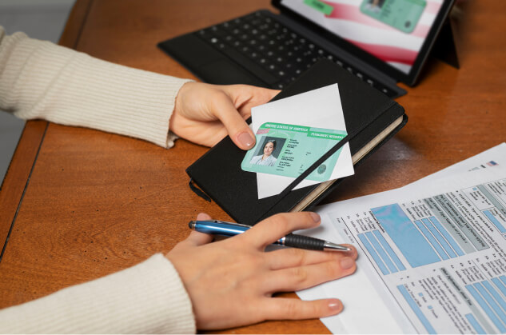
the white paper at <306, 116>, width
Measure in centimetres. 10.1 centimetres
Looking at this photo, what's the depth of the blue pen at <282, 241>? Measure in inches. 21.7 inches
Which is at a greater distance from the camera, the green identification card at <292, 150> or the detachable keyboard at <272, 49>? the detachable keyboard
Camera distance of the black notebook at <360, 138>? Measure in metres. 0.582 metres
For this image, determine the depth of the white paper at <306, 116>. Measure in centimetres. 61.7 centimetres
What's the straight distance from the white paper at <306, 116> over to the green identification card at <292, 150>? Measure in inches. 1.6 inches
